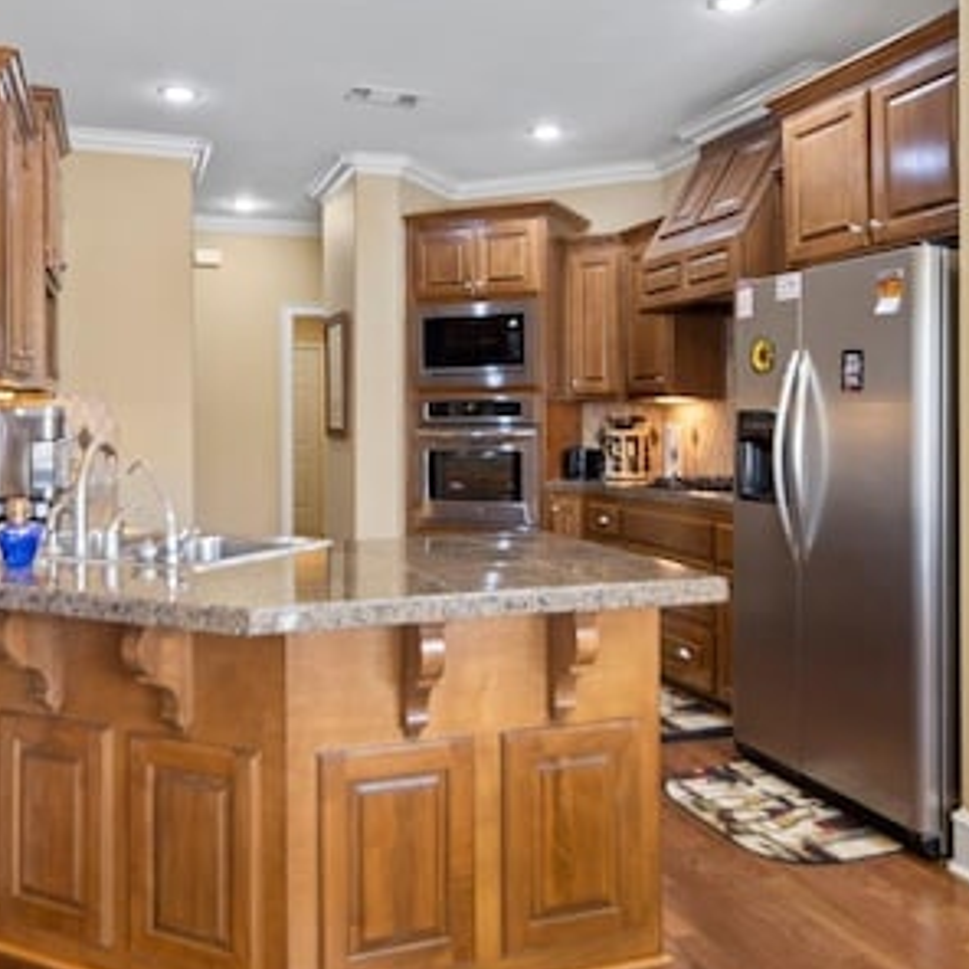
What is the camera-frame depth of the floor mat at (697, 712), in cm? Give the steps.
Edge pixels: (659, 719), (731, 719)
True span across the line of sight ≈ 29.7 cm
Apparent span = 731 - 659 = 72 px
Focal length ≈ 1070 px
Distance from the camera = focal length · true span / apparent span = 1070 · 29.7 / 72 = 441.4 cm
